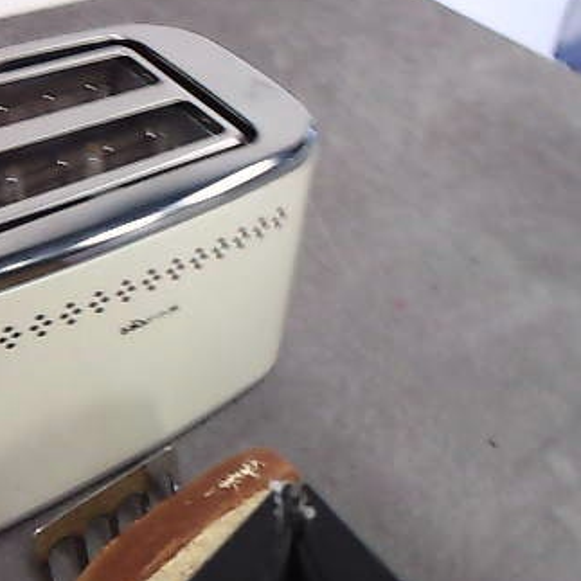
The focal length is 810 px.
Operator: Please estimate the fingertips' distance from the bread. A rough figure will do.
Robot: About 152 millimetres.
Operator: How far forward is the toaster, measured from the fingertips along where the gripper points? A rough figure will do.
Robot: About 188 millimetres.
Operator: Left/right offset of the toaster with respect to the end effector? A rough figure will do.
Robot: Left: 101 millimetres.
